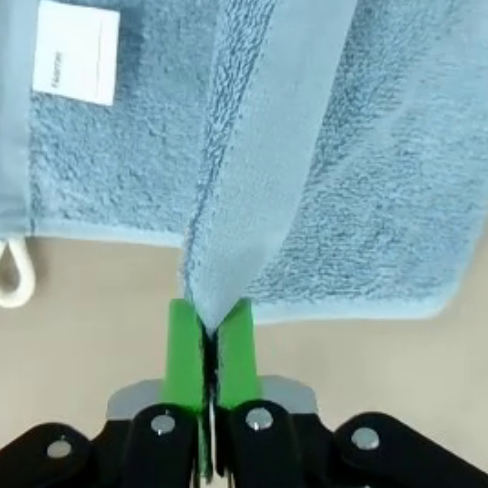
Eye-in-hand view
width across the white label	2.8 cm.
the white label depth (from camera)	22.1 cm.
